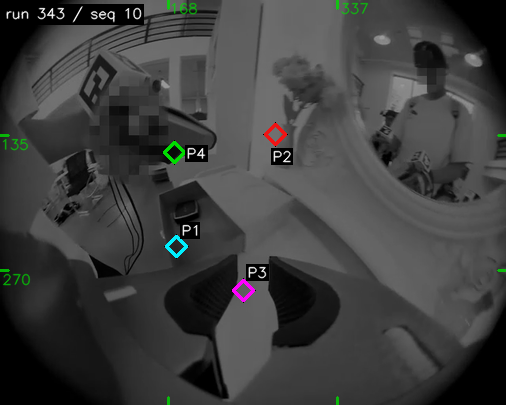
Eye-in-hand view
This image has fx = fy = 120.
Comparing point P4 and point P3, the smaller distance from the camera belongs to point P4.
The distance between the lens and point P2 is 538 millimetres.
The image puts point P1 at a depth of 221 millimetres.
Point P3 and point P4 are 245 millimetres apart.
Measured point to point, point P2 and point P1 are 588 millimetres apart.
